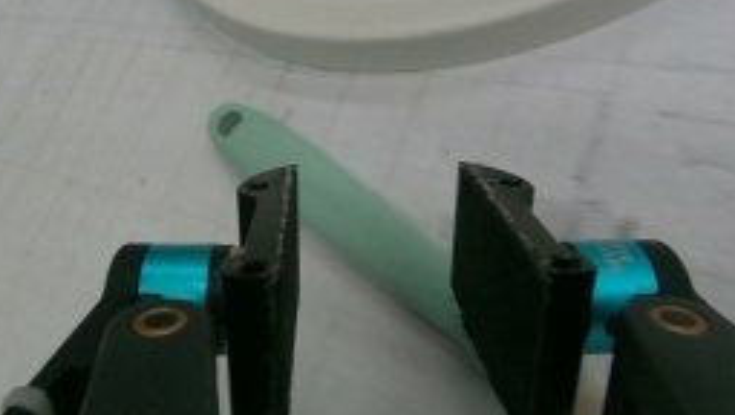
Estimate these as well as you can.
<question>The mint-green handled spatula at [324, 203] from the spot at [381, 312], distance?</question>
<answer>2.9 centimetres</answer>
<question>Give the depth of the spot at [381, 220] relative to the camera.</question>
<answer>13.3 centimetres</answer>
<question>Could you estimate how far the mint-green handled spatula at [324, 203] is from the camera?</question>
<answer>14.0 centimetres</answer>
